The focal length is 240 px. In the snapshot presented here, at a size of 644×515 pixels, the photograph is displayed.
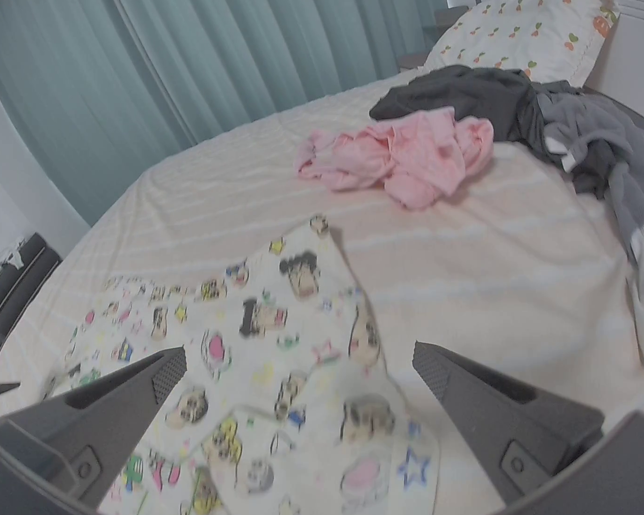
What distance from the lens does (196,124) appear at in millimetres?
1231

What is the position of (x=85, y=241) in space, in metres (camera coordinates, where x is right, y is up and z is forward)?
(-0.998, 0.038, 0.741)

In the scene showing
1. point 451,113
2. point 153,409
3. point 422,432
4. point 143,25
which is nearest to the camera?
point 153,409

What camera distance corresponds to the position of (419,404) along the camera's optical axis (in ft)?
0.57

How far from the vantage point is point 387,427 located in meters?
0.16

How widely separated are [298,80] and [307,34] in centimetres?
25.6

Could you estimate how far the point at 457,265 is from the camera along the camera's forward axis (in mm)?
244

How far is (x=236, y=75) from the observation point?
105.6cm

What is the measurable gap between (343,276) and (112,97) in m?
1.82

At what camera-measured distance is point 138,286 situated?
373mm

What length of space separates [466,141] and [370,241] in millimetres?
180

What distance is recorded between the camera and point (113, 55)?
2.584 ft

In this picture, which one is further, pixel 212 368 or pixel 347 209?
pixel 347 209

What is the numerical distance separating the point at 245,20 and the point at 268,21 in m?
0.12

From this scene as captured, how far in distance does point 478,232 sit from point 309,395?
250mm

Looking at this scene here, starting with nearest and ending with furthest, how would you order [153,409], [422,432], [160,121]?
1. [153,409]
2. [422,432]
3. [160,121]

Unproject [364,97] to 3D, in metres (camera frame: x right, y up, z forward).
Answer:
(0.162, 0.553, 0.742)

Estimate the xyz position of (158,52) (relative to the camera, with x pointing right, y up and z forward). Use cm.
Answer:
(-90.1, 114.4, 87.1)

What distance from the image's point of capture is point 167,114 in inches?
45.14

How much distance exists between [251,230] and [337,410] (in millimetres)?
312

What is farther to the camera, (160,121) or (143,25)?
(160,121)

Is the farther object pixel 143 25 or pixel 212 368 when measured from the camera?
pixel 143 25

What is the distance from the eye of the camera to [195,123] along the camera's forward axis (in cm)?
122.6
